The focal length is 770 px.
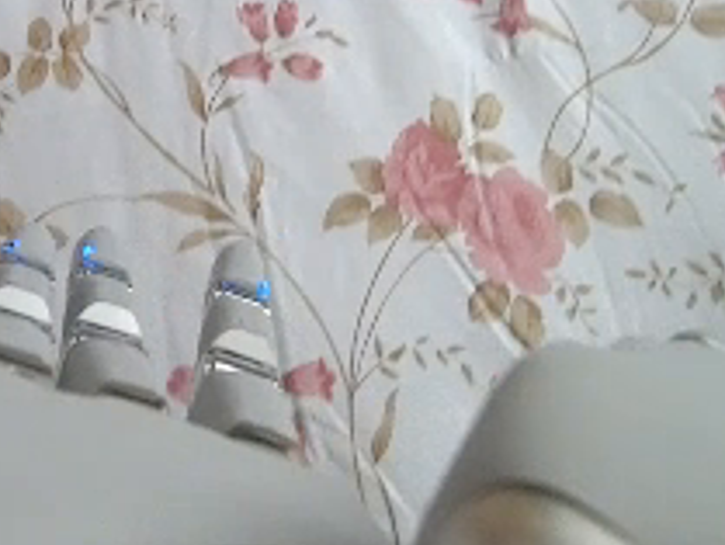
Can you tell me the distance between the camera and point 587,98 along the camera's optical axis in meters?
0.451

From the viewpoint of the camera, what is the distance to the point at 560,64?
45.6cm

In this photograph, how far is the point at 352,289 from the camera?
387 mm

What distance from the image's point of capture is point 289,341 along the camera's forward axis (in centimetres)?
37.1

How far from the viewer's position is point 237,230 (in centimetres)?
38.3

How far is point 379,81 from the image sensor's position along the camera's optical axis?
431 millimetres

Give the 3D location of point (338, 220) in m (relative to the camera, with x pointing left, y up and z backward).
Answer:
(0.015, 0.025, -0.398)

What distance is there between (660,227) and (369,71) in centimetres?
16.3

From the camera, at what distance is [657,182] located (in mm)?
441

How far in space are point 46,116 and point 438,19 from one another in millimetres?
226

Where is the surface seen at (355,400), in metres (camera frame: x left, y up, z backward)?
(0.007, -0.054, -0.370)

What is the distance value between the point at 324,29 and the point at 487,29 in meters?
0.091

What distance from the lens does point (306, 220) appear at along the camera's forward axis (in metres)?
0.394

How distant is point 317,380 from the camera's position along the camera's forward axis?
369 millimetres

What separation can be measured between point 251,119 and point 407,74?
0.091 meters

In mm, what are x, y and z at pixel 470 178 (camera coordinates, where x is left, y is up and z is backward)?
(-51, 46, -423)
